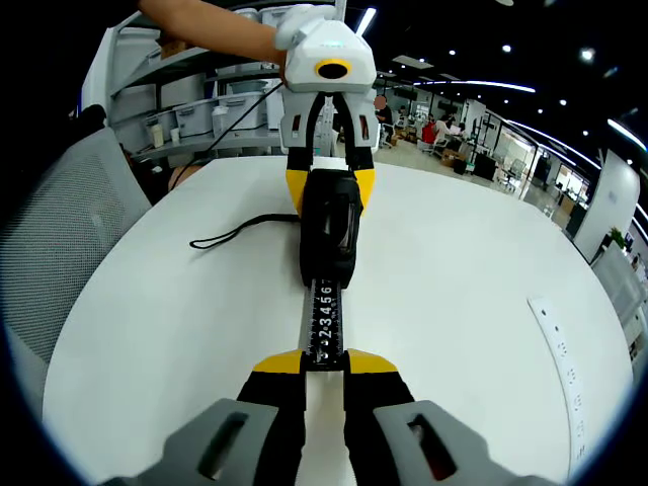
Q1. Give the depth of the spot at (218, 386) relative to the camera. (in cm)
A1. 10.8 cm.

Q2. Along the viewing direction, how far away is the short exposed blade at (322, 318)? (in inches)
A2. 5.6 in.

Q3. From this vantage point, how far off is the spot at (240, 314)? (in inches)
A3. 6.1 in.

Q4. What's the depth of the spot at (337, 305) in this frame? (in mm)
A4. 151 mm.

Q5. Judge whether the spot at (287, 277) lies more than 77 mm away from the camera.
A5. Yes.

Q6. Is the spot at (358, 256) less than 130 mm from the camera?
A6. No.

